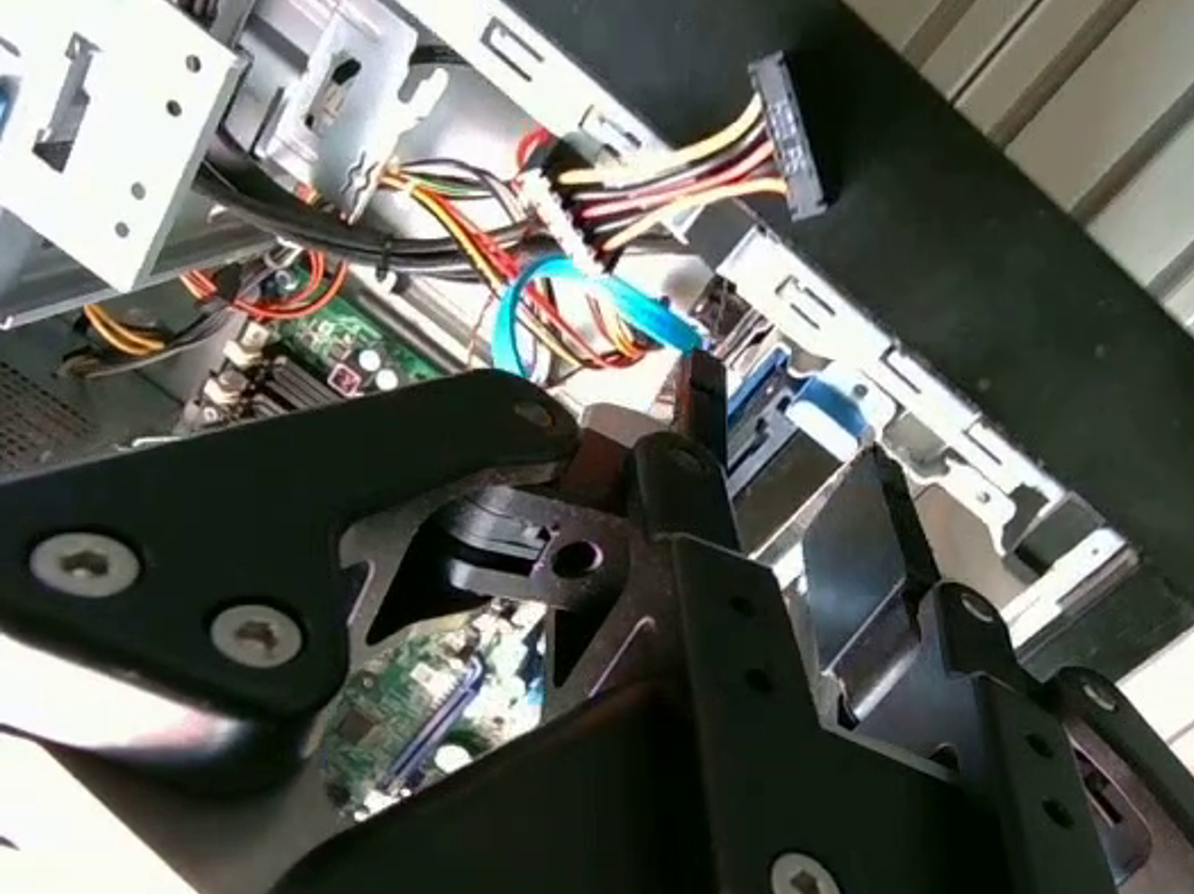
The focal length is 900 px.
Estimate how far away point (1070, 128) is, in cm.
30.3
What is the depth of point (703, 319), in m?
0.301
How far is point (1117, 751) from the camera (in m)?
0.111
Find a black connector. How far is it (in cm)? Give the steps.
Pixel: (769, 73)
Edges: (765, 57), (811, 214)
Size in pixels = √((811 − 765)² + (214 − 57)²) = 164 px
True size ≈ 2.4 cm
Distance = focal length × true size ÷ size in pixels = 900 × 2.4 ÷ 164 = 13.2 cm
